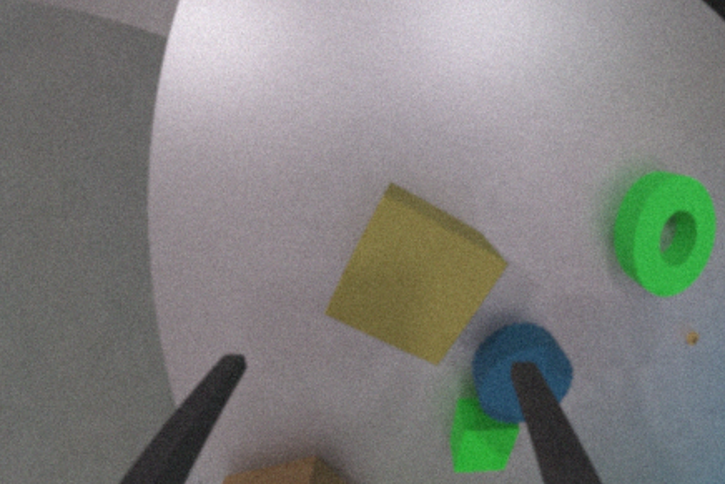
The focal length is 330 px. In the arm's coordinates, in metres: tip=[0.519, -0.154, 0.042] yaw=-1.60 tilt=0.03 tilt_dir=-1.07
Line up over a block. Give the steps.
Block: at (414, 276)
Spot straight below the gripper: (381, 302)
Gap right in the image ~ 0.012 m
Gap up in the image ~ 0.010 m
Image right, in the arm's axes = (cos(yaw), sin(yaw)) = (cos(-1.60), sin(-1.60)) = (-0.029, -1.000)
Image up, in the arm's axes = (-sin(yaw), cos(yaw)) = (1.000, -0.029)
Move = gap right * image right + gap up * image up = 0.012 * (-0.029, -1.000) + 0.010 * (1.000, -0.029) = (0.010, -0.012) m
Target = tip + move = (0.519, -0.154) + (0.010, -0.012) = (0.529, -0.166) m
Length of the move = sqrt(0.010**2 + (-0.012)**2) = 0.016 m
Already lined up (within 0.02 m)? 0.016 < 0.02, so yes
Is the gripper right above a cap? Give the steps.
Cap: at (499, 360)
Spot straight below the gripper: (381, 302)
Gap right in the image ~ 0.055 m
Gap up in the image ~ -0.043 m
Image right, in the arm's axes = (cos(yaw), sin(yaw)) = (cos(-1.60), sin(-1.60)) = (-0.029, -1.000)
Image up, in the arm's axes = (-sin(yaw), cos(yaw)) = (1.000, -0.029)
Move = gap right * image right + gap up * image up = 0.055 * (-0.029, -1.000) + (-0.043) * (1.000, -0.029) = (-0.045, -0.054) m
Target = tip + move = (0.519, -0.154) + (-0.045, -0.054) = (0.474, -0.208) m
Length of the move = sqrt((-0.045)**2 + (-0.054)**2) = 0.070 m
Lined up (within 0.02 m)? 0.070 >= 0.02, so no
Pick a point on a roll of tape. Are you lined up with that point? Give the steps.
Roll of tape: at (646, 227)
Spot straight below the gripper: (381, 302)
Gap right in the image ~ 0.129 m
Gap up in the image ~ 0.028 m
Image right, in the arm's axes = (cos(yaw), sin(yaw)) = (cos(-1.60), sin(-1.60)) = (-0.029, -1.000)
Image up, in the arm's axes = (-sin(yaw), cos(yaw)) = (1.000, -0.029)
Move = gap right * image right + gap up * image up = 0.129 * (-0.029, -1.000) + 0.028 * (1.000, -0.029) = (0.024, -0.130) m
Target = tip + move = (0.519, -0.154) + (0.024, -0.130) = (0.543, -0.284) m
Length of the move = sqrt(0.024**2 + (-0.130)**2) = 0.132 m
Lined up (within 0.02 m)? 0.132 >= 0.02, so no
